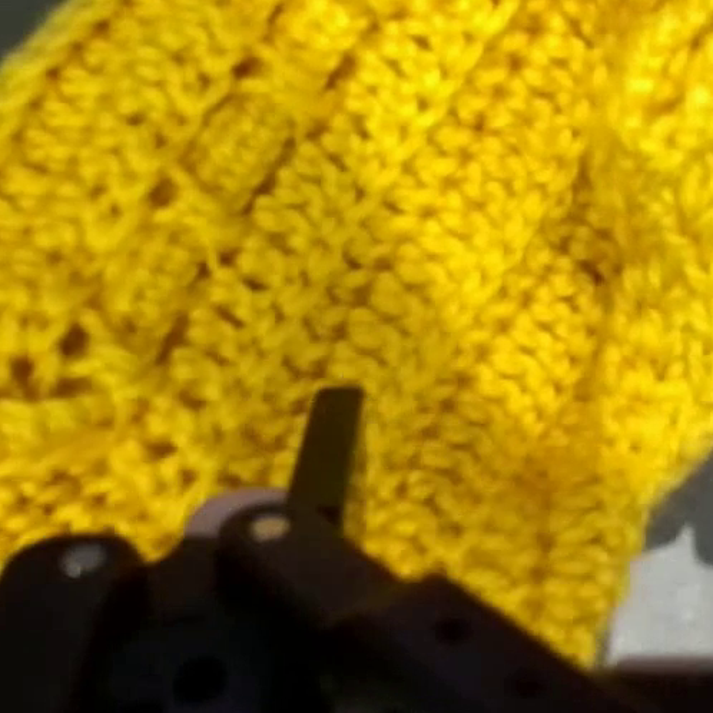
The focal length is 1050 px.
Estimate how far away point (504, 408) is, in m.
0.185
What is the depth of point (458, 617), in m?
0.093
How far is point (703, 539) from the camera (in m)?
0.230
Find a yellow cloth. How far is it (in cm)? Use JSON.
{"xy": [372, 151], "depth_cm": 18.2}
